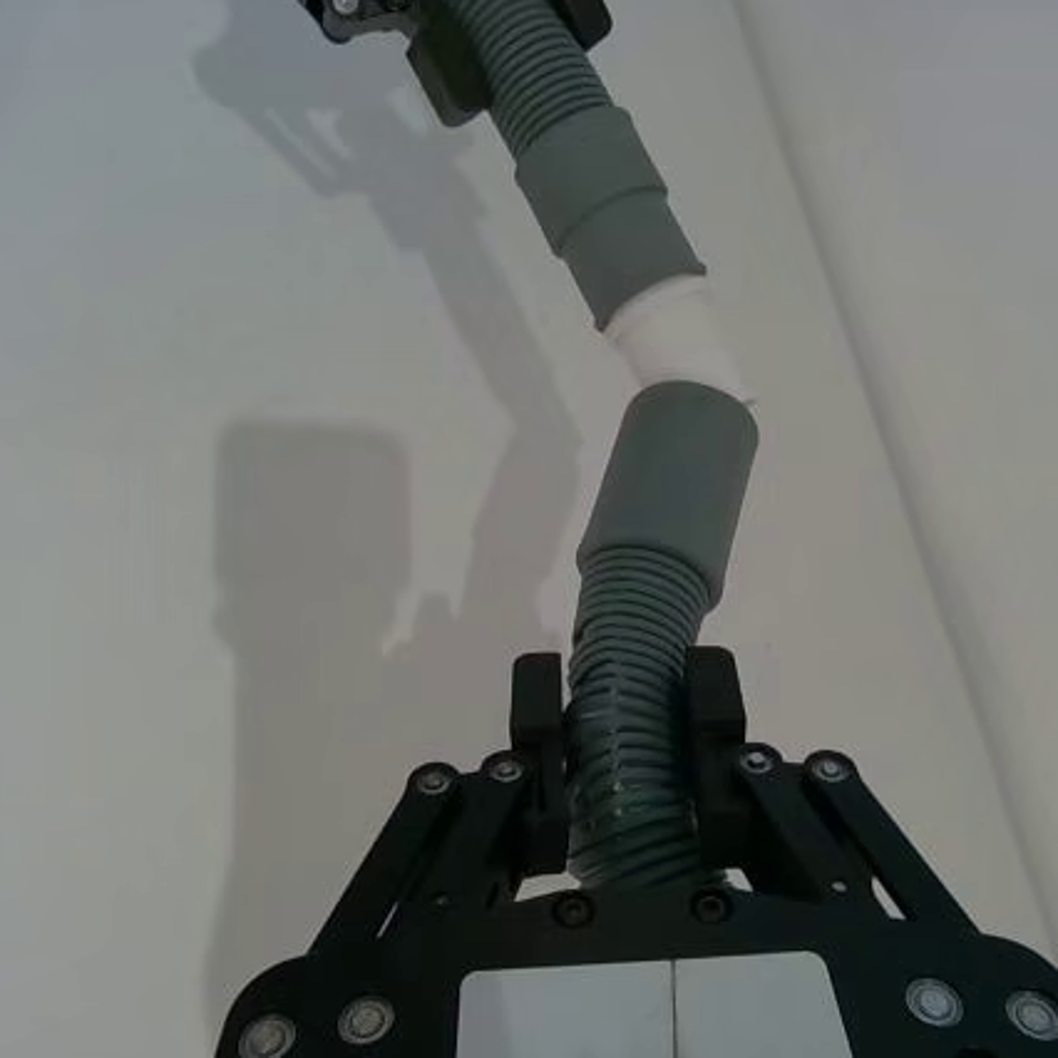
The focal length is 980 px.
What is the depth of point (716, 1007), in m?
0.10
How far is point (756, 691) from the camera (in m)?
0.30
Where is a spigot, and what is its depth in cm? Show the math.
Pixel: (681, 336)
Edge pixels: (632, 367), (723, 335)
Size in pixels = √((723 − 632)² + (367 − 335)²) = 96 px
Physical size ≈ 1.8 cm
Distance from the camera = focal length × physical size ÷ size in pixels = 980 × 1.8 ÷ 96 = 18.4 cm
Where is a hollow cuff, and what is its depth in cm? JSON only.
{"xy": [679, 485], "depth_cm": 17.1}
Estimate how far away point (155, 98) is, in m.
0.27
